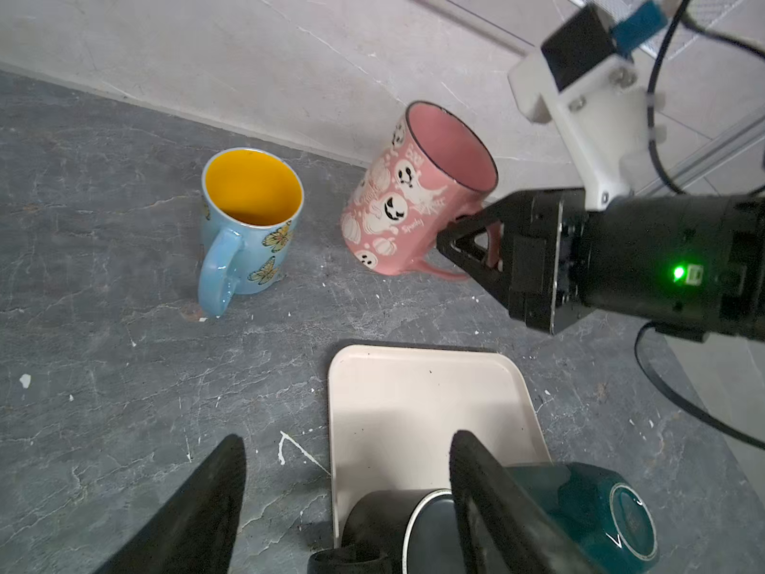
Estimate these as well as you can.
the pink ghost mug located at column 430, row 180 L-R distance from jaws = 5.8 cm to the right
the blue butterfly mug located at column 251, row 186 distance from fingertips = 27.3 cm
Up/down to aim the fingers at the pink ghost mug located at column 430, row 180 (camera frame) = Up
TCP to the pink ghost mug located at column 430, row 180 along tool axis = 16.0 cm
